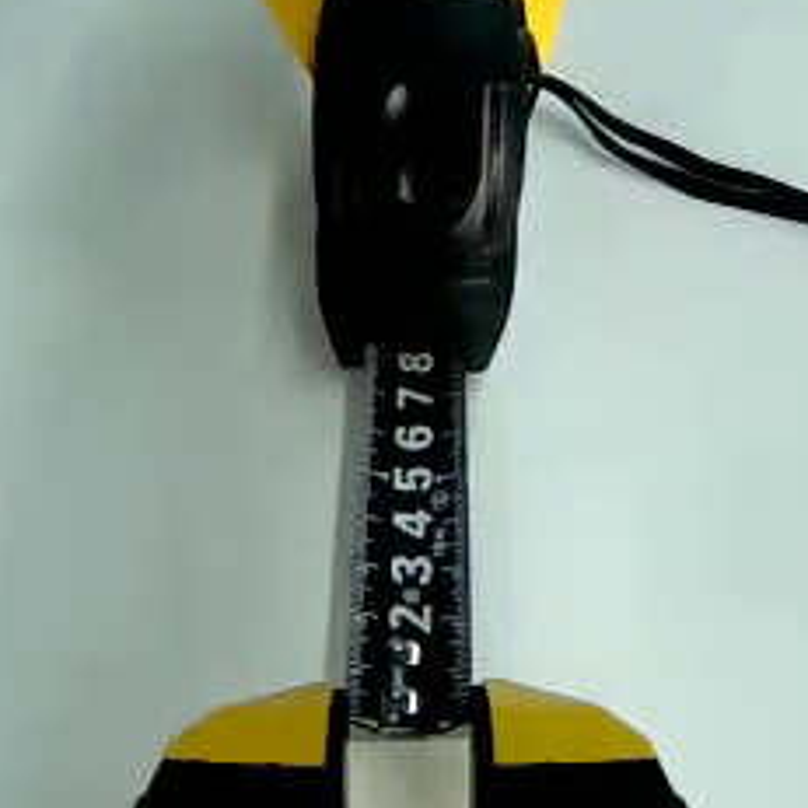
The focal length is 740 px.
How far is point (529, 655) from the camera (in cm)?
14.4
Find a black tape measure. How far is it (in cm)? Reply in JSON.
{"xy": [410, 673], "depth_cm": 12.3}
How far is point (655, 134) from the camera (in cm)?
24.5
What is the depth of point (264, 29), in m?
0.281
